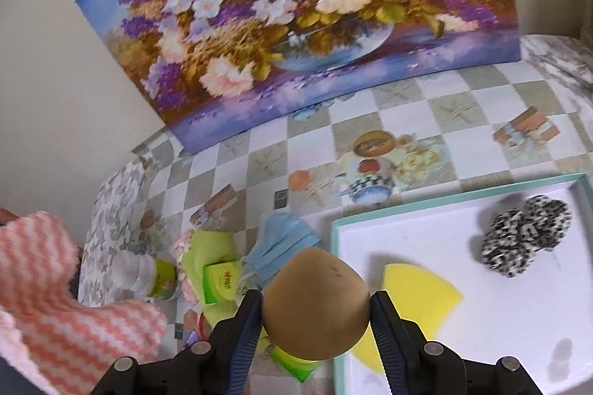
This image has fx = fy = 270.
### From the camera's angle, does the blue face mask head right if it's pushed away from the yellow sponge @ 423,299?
no

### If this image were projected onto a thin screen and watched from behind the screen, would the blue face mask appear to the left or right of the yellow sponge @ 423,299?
right

